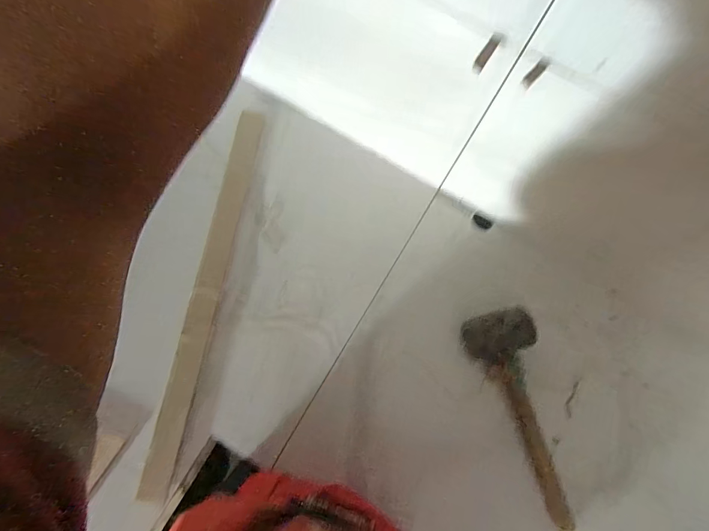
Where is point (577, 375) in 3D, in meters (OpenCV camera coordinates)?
(0.327, 0.162, 0.566)

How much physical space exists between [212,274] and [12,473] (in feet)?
1.504

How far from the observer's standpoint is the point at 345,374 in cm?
57.1

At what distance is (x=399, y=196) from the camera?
0.629 meters

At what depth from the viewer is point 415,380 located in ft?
1.899

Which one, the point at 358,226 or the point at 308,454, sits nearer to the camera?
the point at 308,454

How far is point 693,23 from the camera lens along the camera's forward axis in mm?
256

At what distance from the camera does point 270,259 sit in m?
0.595

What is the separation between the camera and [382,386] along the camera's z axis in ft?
1.895

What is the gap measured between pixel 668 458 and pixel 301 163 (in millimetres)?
703

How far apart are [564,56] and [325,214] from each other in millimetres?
384

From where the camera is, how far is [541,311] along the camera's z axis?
57.6cm

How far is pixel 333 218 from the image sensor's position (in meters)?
0.620

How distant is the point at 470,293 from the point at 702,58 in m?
0.383

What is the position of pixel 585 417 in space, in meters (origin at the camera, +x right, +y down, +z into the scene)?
(0.334, 0.220, 0.558)

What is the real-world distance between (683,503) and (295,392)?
567 mm

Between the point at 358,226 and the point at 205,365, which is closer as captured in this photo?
the point at 205,365

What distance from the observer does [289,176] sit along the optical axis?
62.9 cm

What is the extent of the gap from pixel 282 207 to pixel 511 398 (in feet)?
1.475

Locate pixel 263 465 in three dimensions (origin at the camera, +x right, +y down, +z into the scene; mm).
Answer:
(-128, 281, 540)
